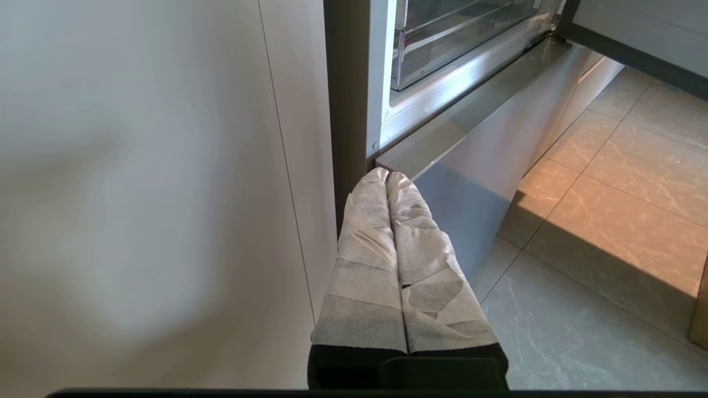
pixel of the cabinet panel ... x=138, y=193
